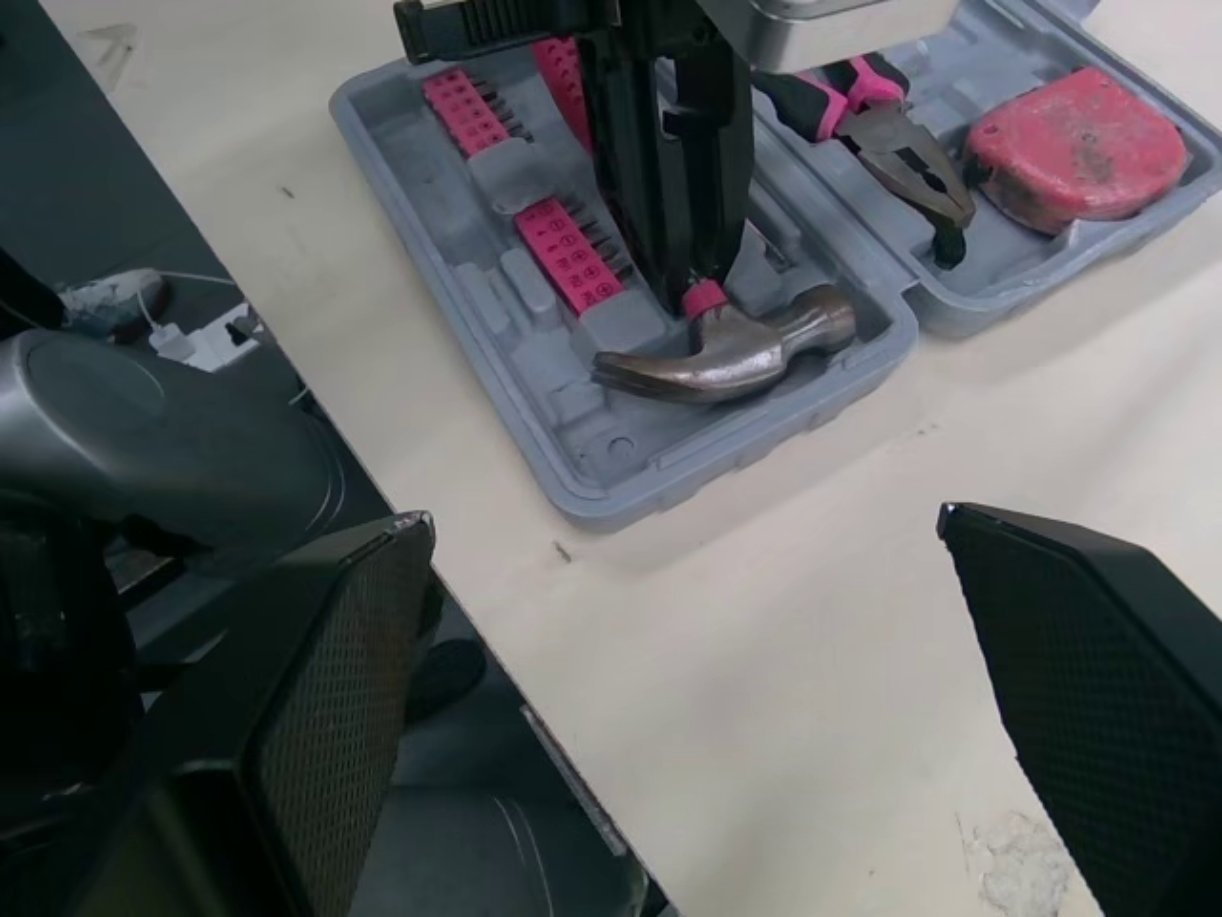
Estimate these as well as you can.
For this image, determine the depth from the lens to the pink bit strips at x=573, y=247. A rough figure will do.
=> 24 centimeters
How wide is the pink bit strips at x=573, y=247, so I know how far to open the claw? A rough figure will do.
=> 2 centimeters
